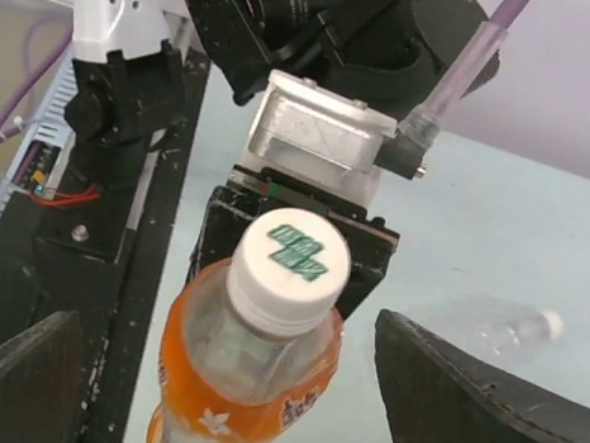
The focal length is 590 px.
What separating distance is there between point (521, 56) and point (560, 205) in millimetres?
203

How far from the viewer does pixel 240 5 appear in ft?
1.031

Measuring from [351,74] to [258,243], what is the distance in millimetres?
158

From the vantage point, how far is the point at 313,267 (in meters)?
0.158

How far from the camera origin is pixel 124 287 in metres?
0.497

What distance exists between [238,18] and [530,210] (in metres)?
0.586

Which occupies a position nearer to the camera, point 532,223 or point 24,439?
point 24,439

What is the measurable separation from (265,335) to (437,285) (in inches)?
19.82

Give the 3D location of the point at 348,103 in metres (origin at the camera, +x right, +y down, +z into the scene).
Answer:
(0.018, -0.041, 0.213)

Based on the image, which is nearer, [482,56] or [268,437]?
[268,437]

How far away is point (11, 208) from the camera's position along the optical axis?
49.9cm

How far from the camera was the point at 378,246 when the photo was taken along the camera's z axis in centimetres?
25.5

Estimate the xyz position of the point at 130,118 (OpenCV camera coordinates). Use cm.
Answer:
(-12.9, -8.1, 45.6)

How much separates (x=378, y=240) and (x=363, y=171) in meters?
0.051

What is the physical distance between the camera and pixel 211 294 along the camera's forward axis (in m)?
0.179

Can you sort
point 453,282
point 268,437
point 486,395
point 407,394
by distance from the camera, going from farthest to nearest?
point 453,282 > point 268,437 > point 407,394 > point 486,395

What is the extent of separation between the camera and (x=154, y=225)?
0.553 meters

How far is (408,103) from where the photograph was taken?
0.282 metres

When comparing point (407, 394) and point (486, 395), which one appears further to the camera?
point (407, 394)

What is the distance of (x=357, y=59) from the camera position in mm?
294

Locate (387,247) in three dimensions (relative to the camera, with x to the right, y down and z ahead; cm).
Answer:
(3.9, 1.1, 25.6)

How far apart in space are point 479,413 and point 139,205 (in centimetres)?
50.6

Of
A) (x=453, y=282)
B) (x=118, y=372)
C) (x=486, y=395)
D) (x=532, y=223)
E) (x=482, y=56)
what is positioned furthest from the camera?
(x=532, y=223)
